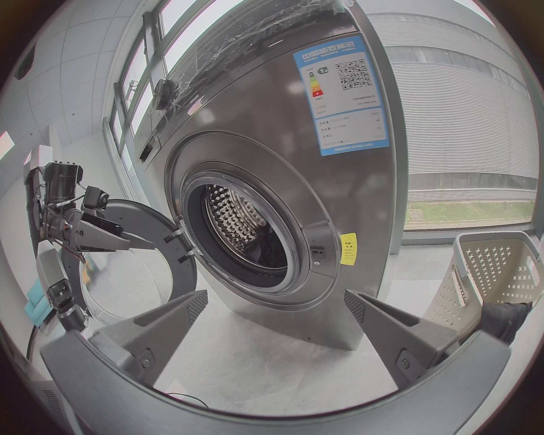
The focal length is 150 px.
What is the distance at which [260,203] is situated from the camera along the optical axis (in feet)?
0.705

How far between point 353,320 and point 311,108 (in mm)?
375

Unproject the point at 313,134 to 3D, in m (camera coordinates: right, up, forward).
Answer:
(0.040, 0.082, 0.132)

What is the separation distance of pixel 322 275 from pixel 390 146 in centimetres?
20.7

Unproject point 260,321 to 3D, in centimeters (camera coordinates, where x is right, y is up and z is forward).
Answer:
(-4.8, -41.5, 50.9)

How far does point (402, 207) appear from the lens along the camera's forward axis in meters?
0.518

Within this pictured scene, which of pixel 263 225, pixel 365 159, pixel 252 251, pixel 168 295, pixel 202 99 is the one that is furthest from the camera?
pixel 263 225

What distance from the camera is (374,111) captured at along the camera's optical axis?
0.095m

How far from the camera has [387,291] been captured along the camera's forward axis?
1.622 ft

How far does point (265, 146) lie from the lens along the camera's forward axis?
6.36 inches

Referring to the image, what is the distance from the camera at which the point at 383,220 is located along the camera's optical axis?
0.139 metres

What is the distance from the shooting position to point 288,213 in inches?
8.23

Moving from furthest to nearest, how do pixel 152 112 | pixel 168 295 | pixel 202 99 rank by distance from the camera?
1. pixel 168 295
2. pixel 152 112
3. pixel 202 99

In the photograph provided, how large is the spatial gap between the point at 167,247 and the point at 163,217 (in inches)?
3.35

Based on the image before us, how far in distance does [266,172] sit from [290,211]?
0.207 ft

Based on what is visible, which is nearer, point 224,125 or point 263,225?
point 224,125

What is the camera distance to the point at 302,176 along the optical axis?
16.1cm

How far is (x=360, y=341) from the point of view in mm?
288

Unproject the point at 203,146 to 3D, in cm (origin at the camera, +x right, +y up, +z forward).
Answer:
(-11.2, 11.4, 21.2)

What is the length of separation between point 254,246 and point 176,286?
12.84 inches

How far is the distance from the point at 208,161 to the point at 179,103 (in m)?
0.108

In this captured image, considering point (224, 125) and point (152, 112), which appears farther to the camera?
point (152, 112)

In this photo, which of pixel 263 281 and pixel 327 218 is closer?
pixel 327 218
